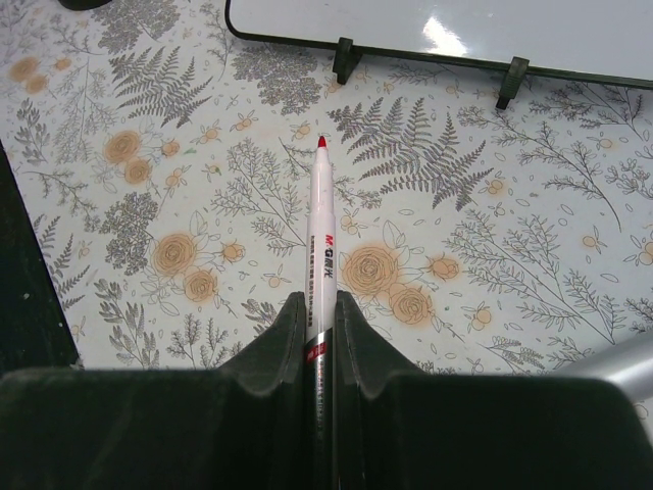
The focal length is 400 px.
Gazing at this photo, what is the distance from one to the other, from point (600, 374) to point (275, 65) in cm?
38.5

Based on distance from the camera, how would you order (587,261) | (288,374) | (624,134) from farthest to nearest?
(624,134) → (587,261) → (288,374)

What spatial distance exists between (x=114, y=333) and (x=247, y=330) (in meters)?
0.116

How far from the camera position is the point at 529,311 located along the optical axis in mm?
280

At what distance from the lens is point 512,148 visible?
0.331 metres

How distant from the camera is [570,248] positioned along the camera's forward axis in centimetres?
29.2

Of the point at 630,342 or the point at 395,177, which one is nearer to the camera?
the point at 630,342

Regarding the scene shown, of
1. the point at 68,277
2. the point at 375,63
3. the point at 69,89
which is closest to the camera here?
the point at 68,277

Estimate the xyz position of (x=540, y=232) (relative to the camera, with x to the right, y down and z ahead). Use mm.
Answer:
(161, -13, 300)

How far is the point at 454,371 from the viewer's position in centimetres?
27.4

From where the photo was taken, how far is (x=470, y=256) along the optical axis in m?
0.302

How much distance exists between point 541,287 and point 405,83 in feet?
0.722

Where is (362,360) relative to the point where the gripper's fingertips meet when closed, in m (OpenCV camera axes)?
(0.009, 0.003, -0.069)

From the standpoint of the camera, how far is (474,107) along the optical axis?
35.2 cm

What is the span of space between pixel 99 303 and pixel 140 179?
12.4 cm

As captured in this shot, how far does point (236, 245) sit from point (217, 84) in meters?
0.190

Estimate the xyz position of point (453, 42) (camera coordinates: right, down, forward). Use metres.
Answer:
(0.107, -0.175, 0.336)

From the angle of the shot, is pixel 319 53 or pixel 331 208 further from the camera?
pixel 319 53

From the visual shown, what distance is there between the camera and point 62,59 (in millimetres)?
482

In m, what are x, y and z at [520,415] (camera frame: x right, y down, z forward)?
(0.015, 0.013, 0.031)

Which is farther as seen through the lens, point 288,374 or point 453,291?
point 453,291

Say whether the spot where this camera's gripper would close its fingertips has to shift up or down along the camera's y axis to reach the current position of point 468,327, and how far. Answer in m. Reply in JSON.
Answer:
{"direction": "down", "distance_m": 0.036}

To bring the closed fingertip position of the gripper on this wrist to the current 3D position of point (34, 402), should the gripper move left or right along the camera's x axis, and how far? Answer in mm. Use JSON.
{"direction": "left", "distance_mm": 21}

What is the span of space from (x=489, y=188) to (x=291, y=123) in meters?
0.189

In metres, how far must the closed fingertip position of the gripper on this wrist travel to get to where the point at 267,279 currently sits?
0.181

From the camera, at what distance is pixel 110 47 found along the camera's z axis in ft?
1.557

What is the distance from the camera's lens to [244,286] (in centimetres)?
32.6
